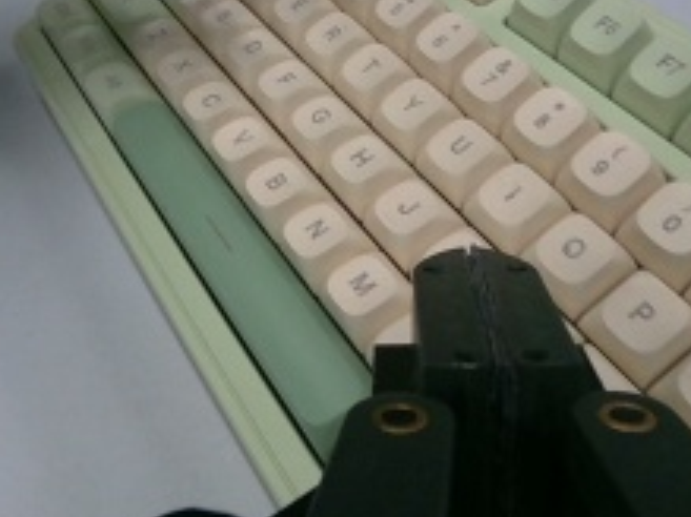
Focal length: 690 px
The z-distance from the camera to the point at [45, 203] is 227 mm.
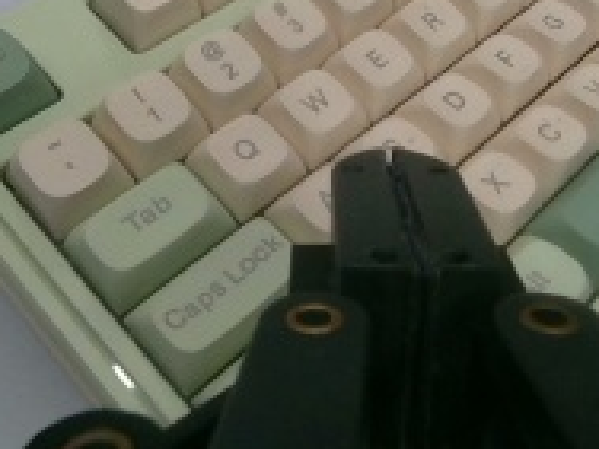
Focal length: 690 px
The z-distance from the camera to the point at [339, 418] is 57 mm.
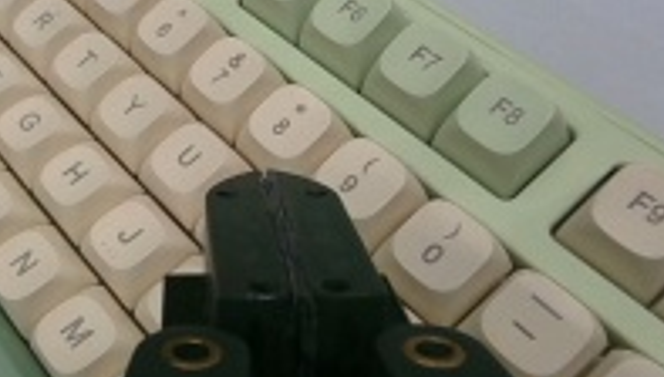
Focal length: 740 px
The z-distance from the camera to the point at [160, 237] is 136 mm.
